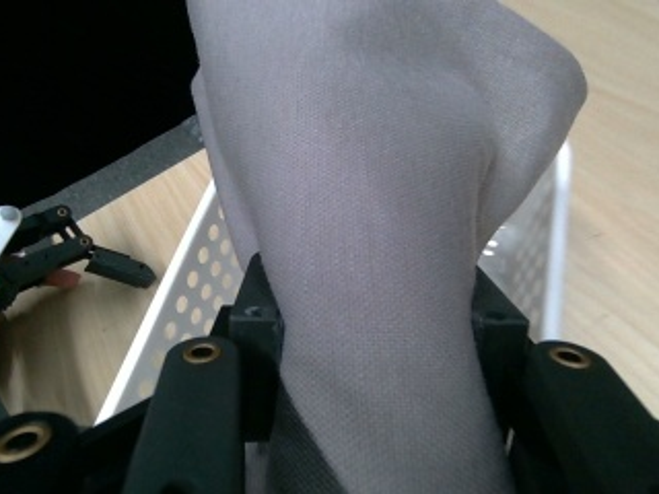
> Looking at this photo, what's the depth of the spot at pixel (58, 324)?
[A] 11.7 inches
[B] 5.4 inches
A
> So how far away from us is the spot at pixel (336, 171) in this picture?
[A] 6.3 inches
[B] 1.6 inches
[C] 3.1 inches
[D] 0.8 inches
C
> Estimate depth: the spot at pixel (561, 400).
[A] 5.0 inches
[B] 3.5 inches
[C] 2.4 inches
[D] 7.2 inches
C
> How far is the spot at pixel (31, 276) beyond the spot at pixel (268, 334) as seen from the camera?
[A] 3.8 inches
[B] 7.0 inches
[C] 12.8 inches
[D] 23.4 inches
B
